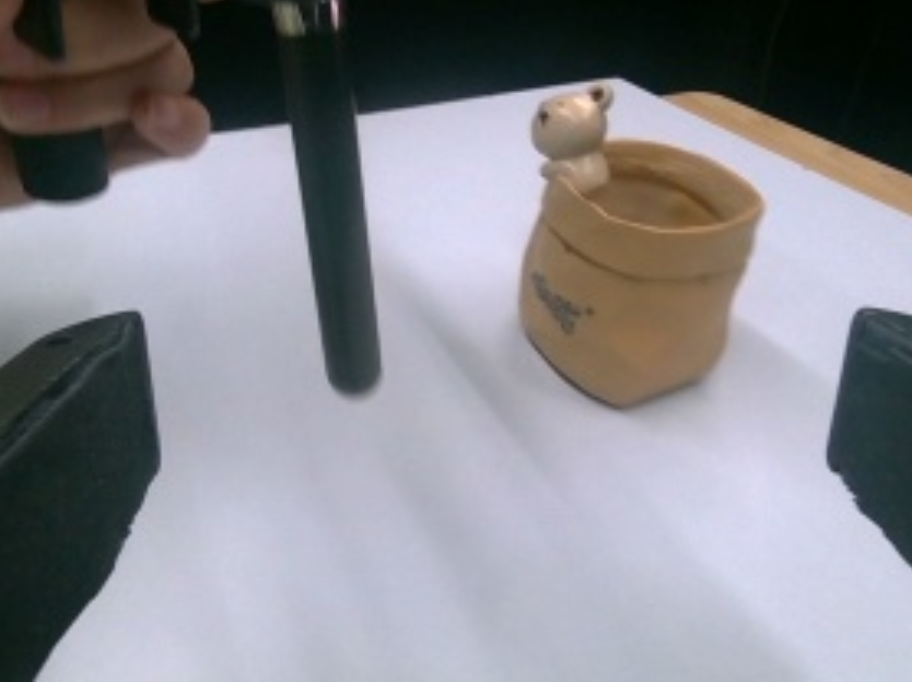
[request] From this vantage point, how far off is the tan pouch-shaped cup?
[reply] About 23.3 cm.
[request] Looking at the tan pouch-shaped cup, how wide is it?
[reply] About 7.3 cm.
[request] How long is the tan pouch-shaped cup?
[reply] About 10.4 cm.
